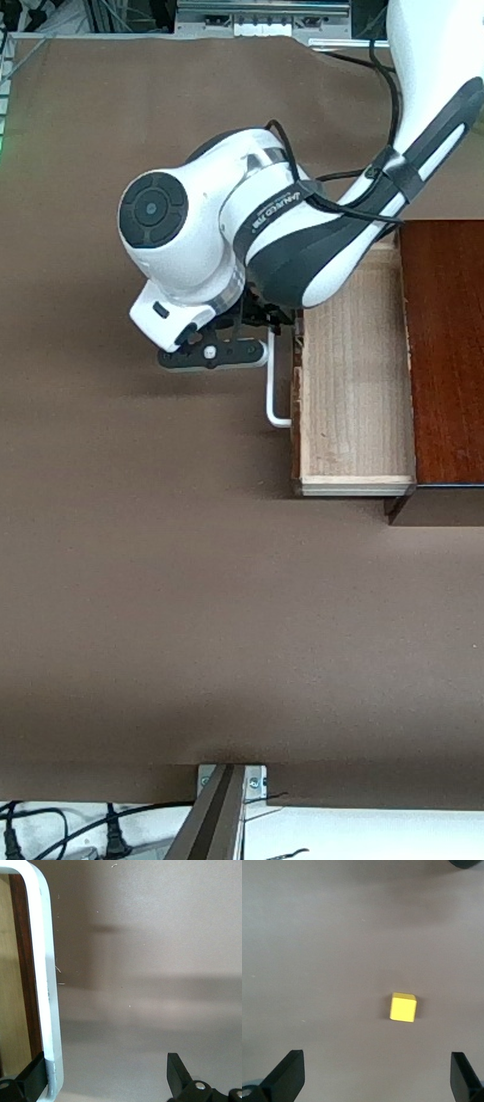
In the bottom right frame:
Prompt: Checking: how far is the yellow block @ x=402, y=1007 from my camera right now?
Response: 53.6 centimeters.

Prompt: Could you work out how far sideways the hand has to go to line up with the yellow block @ x=402, y=1007?
Response: Right 2.8 centimeters.

